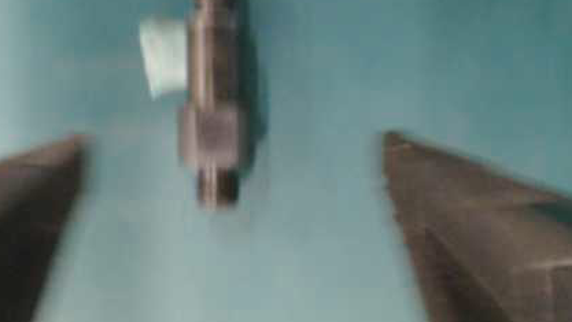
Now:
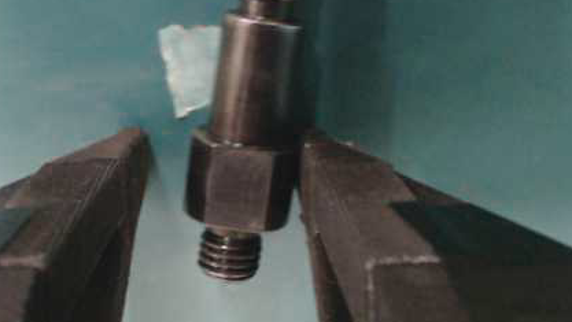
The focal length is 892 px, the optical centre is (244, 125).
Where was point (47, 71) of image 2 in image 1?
[58, 55]
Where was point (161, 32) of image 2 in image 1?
[140, 29]
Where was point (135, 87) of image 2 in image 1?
[121, 65]
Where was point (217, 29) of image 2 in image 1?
[183, 26]
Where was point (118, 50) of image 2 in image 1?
[109, 39]
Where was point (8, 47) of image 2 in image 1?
[32, 37]
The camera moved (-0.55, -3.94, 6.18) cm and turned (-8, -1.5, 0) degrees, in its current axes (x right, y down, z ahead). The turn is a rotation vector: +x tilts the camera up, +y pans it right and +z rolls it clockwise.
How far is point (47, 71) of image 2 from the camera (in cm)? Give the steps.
Match in image 1: (58, 55)
Lens distortion: small
Without the rotation = (58, 55) rotated by (8, 1.5, 0) degrees = (79, -72)
Disparity in y = -72 − 71 = -143 px
Pixels from centre = -72 − 125 = -197 px
Depth = (focal length × move down − pixels from centre × move ahead) ÷ disparity = (892 × (-3.94) − (-197) × 6.18) ÷ (-143) = (-3514.48 − (-1217.46)) ÷ (-143) = -2297.02 ÷ (-143) = 16.1 cm
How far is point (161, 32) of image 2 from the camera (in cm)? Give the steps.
Match in image 1: (140, 29)
Lens distortion: small
Without the rotation = (140, 29) rotated by (8, 1.5, 0) degrees = (161, -99)
Disparity in y = -99 − 32 = -131 px
Pixels from centre = -99 − 125 = -224 px
Depth = (focal length × move down − pixels from centre × move ahead) ÷ disparity = (892 × (-3.94) − (-224) × 6.18) ÷ (-131) = (-3514.48 − (-1384.32)) ÷ (-131) = -2130.16 ÷ (-131) = 16.3 cm
